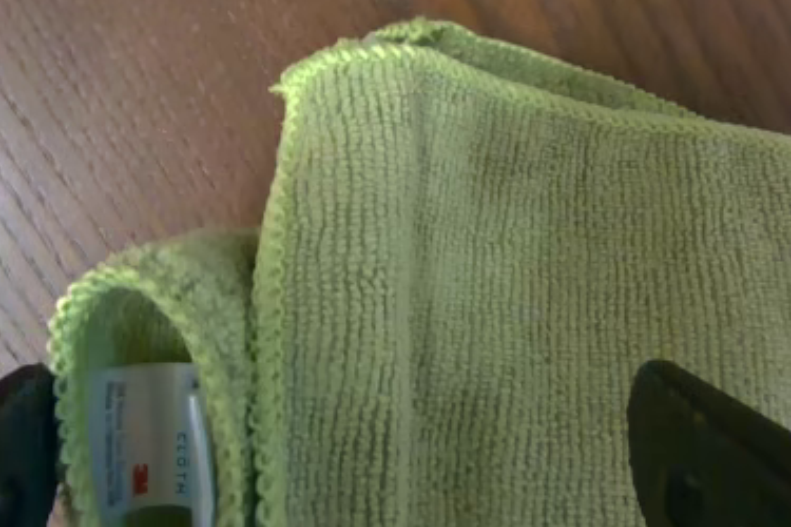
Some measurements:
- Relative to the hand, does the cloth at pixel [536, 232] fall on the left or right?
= right
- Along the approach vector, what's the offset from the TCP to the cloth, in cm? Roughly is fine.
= 5
